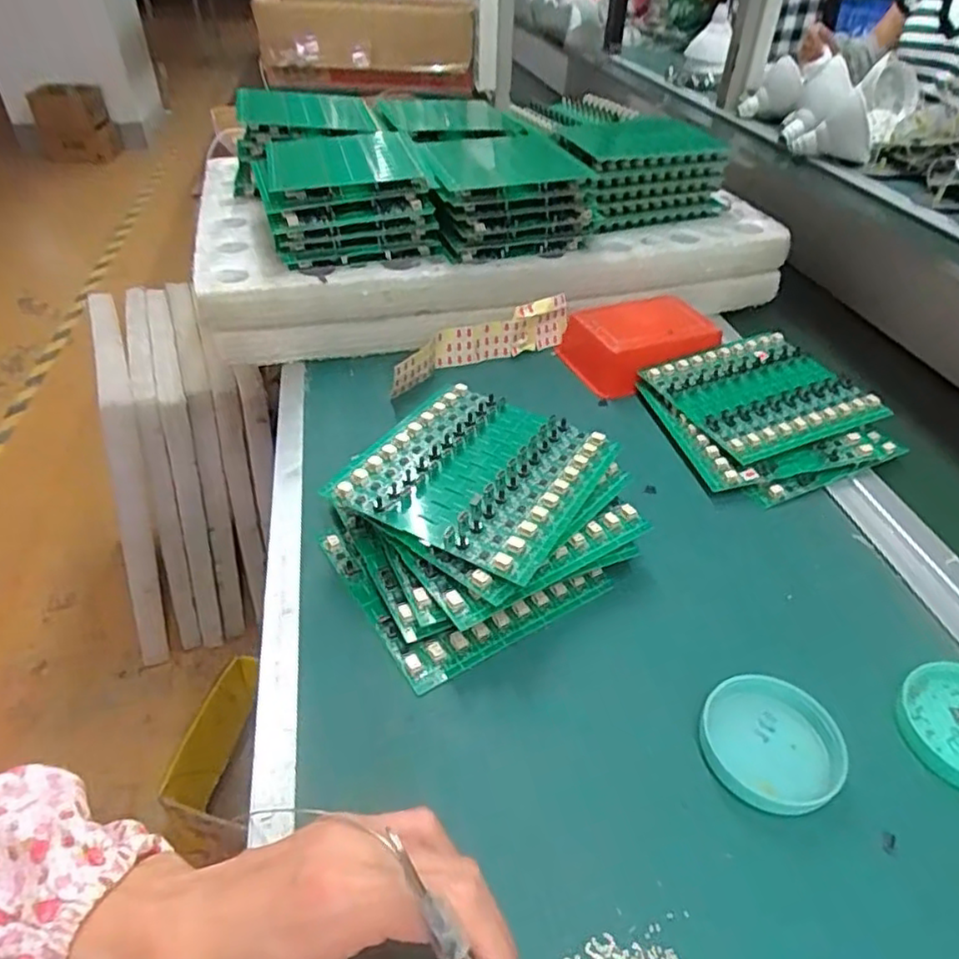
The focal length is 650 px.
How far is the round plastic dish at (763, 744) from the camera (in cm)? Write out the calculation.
Opposite edges: (699, 744), (846, 744)
True size ≈ 7.1 cm
Size in the image = 846 − 699 = 147 px
Depth = focal length × true size / size in the image = 650 × 7.1 / 147 = 31.4 cm
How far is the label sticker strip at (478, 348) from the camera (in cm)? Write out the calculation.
Opposite edges: (393, 372), (567, 316)
True size ≈ 16.1 cm
Size in the image = √((567 − 393)² + (372 − 316)²) = 183 px
Depth = focal length × true size / size in the image = 650 × 16.1 / 183 = 57.2 cm
